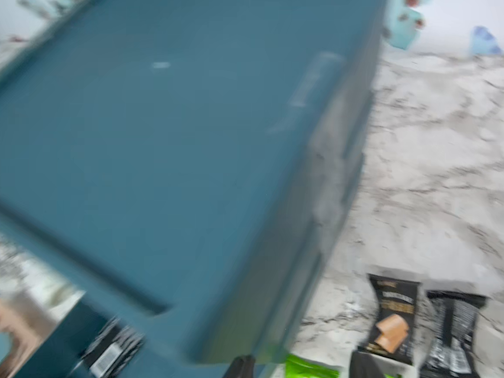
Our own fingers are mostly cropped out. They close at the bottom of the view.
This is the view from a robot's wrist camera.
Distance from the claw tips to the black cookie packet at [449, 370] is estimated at 9.0 inches.
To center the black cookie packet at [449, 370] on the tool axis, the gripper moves 5.4 inches right and 5.8 inches down.
